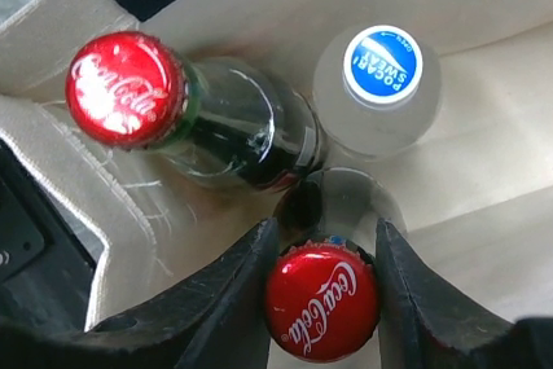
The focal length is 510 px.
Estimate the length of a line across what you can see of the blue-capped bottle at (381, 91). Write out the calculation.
Physical span ≈ 5.8 cm
Edge pixels: (314, 91), (439, 91)
Span in the image = 439 − 314 = 125 px
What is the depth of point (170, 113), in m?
0.116
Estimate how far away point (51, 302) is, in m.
0.399
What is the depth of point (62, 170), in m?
0.147
